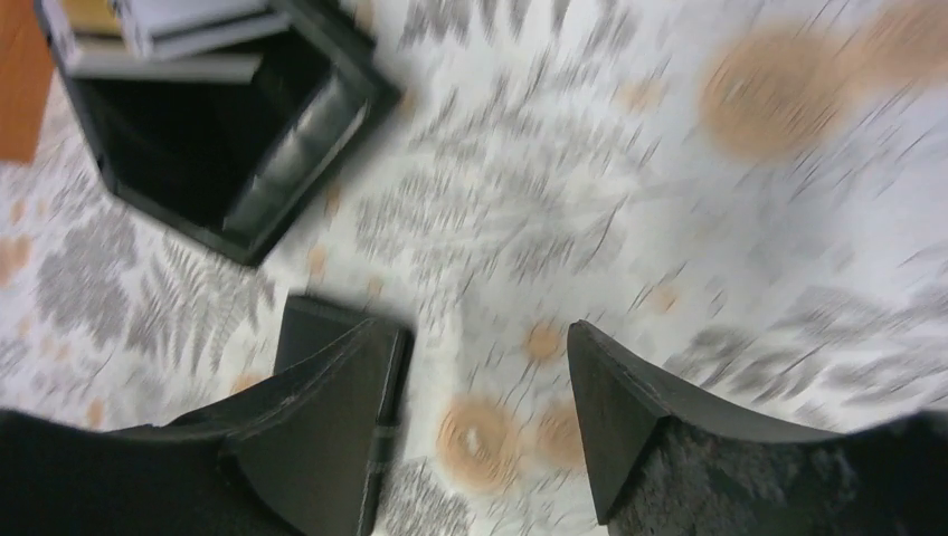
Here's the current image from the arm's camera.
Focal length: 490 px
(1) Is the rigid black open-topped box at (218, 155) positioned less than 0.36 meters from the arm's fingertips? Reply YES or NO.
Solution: YES
